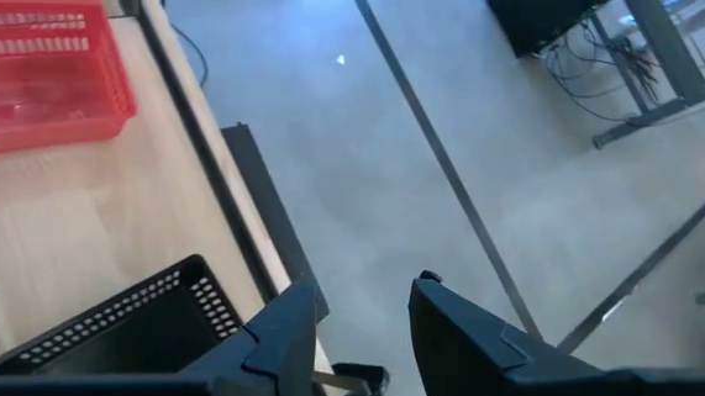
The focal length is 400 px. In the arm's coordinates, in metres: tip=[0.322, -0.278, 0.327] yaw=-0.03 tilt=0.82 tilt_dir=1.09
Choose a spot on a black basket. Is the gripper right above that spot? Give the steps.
Black basket: at (136, 326)
Spot straight below the gripper: (198, 348)
Offset right in the picture ≈ -0.054 m
Offset up in the picture ≈ 0.017 m
Picture right, in the arm's axes = (cos(yaw), sin(yaw)) = (cos(-0.03), sin(-0.03)) = (1.000, -0.030)
Picture up, in the arm's axes = (-sin(yaw), cos(yaw)) = (0.030, 1.000)
Move = offset right · picture right + offset up · picture up = -0.054 · (1.000, -0.030) + 0.017 · (0.030, 1.000) = (-0.053, 0.019) m
New position = tip + move = (0.322, -0.278) + (-0.053, 0.019) = (0.269, -0.259) m
Length of the move = √((-0.053)² + 0.019²) = 0.056 m
Lined up (within 0.02 m)? 0.056 ≥ 0.02, so no
